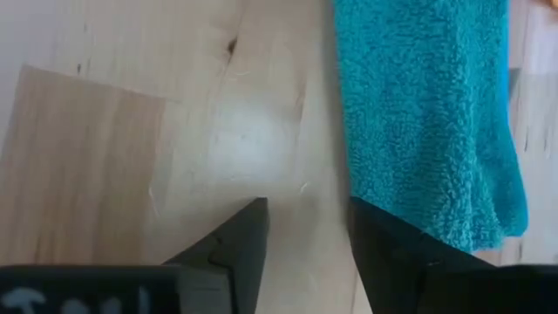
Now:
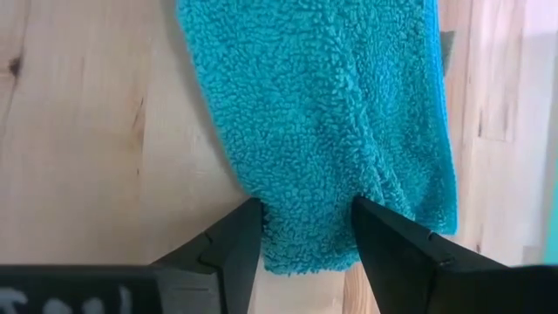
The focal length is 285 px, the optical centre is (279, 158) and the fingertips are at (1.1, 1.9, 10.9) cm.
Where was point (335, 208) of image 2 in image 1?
[423, 195]
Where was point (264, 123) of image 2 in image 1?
[383, 110]
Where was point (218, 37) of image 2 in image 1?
[366, 40]
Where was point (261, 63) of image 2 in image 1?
[392, 62]
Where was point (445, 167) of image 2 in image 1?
[514, 173]
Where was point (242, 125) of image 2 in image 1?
[367, 109]
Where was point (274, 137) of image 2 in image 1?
[387, 123]
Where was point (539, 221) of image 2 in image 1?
out of view
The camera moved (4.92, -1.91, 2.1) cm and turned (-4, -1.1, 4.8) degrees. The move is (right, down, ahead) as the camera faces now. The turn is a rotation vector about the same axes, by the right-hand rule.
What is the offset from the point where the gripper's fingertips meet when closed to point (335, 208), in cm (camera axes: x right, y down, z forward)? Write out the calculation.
Match in image 1: (423, 195)
Lens distortion: small
Without the rotation = (423, 195) rotated by (4, 1.1, -4.8) degrees = (431, 163)
Parallax in x = 431 − 335 = 96 px
Pixels from centre = 431 − 279 = 152 px
Depth = (focal length × move right − pixels from centre × move ahead) / parallax = (285 × 4.92 − 152 × 2.1) / 96 = (1402.2 − 319.2) / 96 = 1083 / 96 = 11.3 cm
Right of the camera = (x − centre x) × depth / focal length = (335 − 279) × 11.3 / 285 = 2.2 cm
Down from the camera = (y − centre y) × depth / focal length = (208 − 158) × 11.3 / 285 = 2.0 cm
Offset = (right, down, depth) − fingertips = (2.2, 2.0, 11.3) − (1.1, 1.9, 10.9) = (1.1, 0.1, 0.4) cm
Between the fingers? yes
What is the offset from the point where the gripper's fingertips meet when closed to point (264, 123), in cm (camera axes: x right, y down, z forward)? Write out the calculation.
Match in image 1: (383, 110)
Lens distortion: small
Without the rotation = (383, 110) rotated by (4, 1.1, -4.8) degrees = (386, 80)
Parallax in x = 386 − 264 = 122 px
Pixels from centre = 386 − 279 = 107 px
Depth = (focal length × move right − pixels from centre × move ahead) / parallax = (285 × 4.92 − 107 × 2.1) / 122 = (1402.2 − 224.7) / 122 = 1177.5 / 122 = 9.7 cm
Right of the camera = (x − centre x) × depth / focal length = (264 − 279) × 9.7 / 285 = -0.5 cm
Down from the camera = (y − centre y) × depth / focal length = (123 − 158) × 9.7 / 285 = -1.2 cm
Offset = (right, down, depth) − fingertips = (-0.5, -1.2, 9.7) − (1.1, 1.9, 10.9) = (-1.6, -3.1, -1.2) cm
Between the fingers? no
